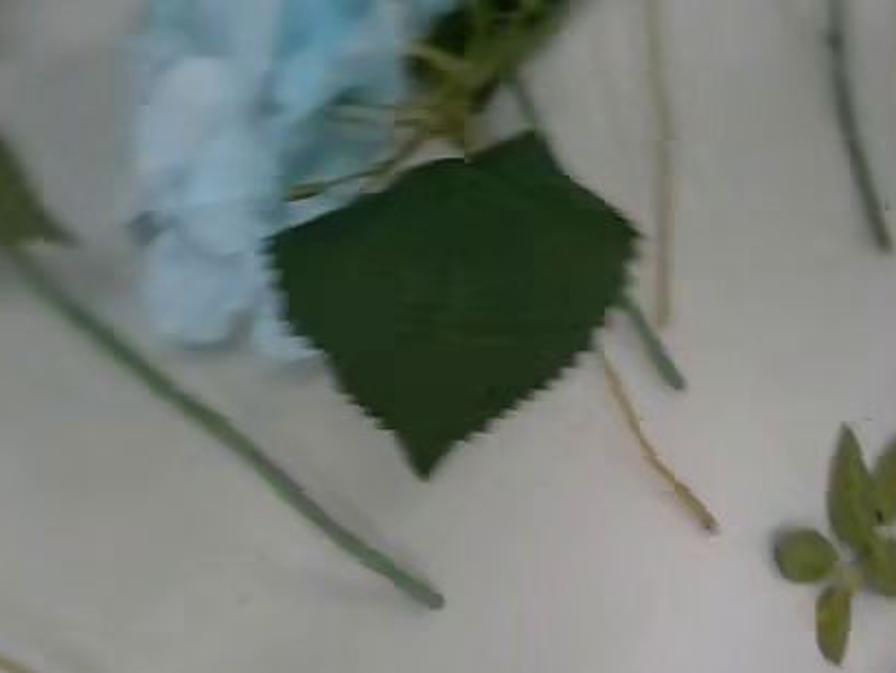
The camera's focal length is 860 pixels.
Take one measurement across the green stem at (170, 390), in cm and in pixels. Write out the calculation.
Real size ≈ 18.4 cm
Edges: (0, 249), (434, 608)
Apparent size = sqrt((434 - 0)^2 + (608 - 249)^2) = 563 px
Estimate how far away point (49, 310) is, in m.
0.240
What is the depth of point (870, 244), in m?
0.437
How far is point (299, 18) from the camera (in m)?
0.200
